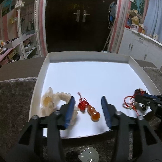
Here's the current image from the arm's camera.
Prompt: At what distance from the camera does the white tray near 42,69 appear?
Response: 18.6 cm.

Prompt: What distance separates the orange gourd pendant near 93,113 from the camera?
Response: 13.6 cm.

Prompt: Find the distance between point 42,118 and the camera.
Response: 7.4 cm.

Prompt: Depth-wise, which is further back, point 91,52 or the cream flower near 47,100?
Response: Point 91,52.

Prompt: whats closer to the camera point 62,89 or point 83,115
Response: Point 83,115.

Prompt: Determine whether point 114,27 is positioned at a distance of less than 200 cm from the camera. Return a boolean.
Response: True

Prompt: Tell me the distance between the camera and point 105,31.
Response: 139.0 cm.

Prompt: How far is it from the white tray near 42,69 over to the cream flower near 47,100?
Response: 9.5 cm.

